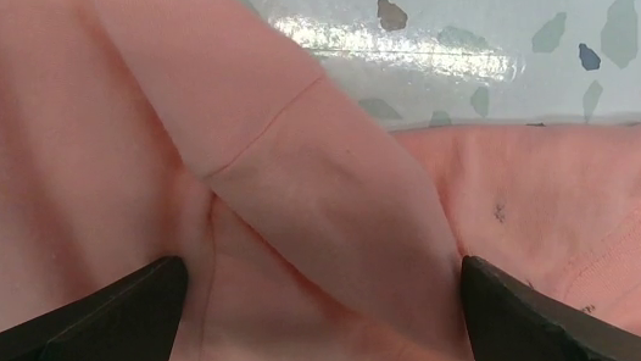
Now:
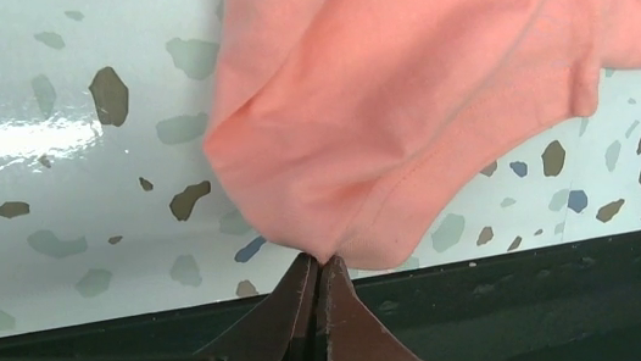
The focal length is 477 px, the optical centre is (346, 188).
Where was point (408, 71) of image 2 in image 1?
out of view
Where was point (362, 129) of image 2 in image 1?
out of view
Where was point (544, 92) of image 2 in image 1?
out of view
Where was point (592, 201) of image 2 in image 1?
out of view
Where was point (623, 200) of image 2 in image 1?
out of view
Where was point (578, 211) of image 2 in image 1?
out of view
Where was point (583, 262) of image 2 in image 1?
out of view
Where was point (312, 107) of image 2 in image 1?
out of view
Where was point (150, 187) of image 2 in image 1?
out of view
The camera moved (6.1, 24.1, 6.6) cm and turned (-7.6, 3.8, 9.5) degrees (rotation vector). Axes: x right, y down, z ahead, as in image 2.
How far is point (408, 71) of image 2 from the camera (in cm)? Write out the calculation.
Same point in image 1: out of view, so can't triangulate
Estimated depth ≈ 18.5 cm
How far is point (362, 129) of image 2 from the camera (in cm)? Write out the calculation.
Same point in image 1: out of view, so can't triangulate
Estimated depth ≈ 18.2 cm
